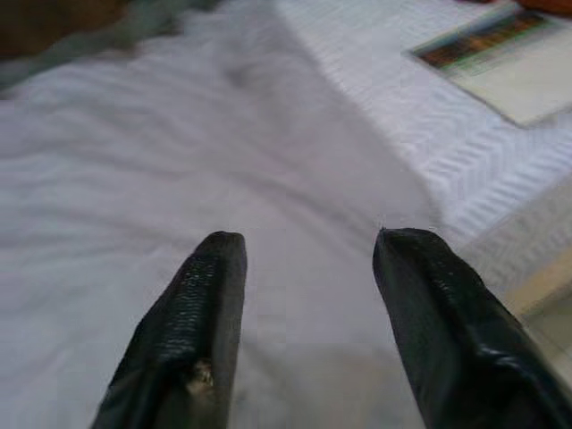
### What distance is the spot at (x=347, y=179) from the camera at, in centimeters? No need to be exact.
40

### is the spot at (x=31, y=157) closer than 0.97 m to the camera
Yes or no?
yes

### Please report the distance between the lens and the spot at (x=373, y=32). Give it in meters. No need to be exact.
0.70

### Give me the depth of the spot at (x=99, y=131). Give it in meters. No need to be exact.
0.68

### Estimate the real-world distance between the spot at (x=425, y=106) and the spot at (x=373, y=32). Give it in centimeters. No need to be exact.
29

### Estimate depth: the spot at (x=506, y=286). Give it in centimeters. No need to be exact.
48

